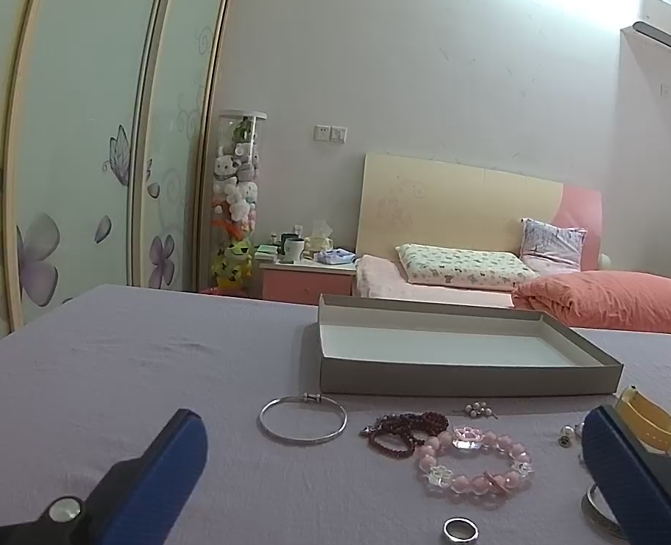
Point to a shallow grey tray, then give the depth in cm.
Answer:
(466,376), 40.7 cm

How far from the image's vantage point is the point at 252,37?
2.297m

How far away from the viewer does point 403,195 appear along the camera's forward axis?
2438 mm

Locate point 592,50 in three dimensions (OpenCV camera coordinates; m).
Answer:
(1.599, -1.469, 2.314)

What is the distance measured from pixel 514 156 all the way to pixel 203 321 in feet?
7.805

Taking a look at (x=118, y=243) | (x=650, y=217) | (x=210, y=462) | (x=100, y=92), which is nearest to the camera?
(x=210, y=462)

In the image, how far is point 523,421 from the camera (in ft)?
1.217

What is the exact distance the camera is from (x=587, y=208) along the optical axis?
246.0 cm

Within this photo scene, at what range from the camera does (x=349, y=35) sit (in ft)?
7.573

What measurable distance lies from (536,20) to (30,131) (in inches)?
106.22

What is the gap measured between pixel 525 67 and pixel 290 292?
6.230ft

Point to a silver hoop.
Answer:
(302, 421)

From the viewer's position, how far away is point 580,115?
240.8 centimetres

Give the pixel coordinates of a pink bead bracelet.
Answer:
[477,463]

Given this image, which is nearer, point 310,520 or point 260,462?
point 310,520

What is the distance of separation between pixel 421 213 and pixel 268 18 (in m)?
1.441

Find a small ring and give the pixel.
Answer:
(460,531)

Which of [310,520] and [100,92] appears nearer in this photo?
[310,520]

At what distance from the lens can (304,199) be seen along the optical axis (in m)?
2.496

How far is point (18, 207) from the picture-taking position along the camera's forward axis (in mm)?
884

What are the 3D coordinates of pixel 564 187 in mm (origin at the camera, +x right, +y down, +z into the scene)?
(1367, -526, 2446)
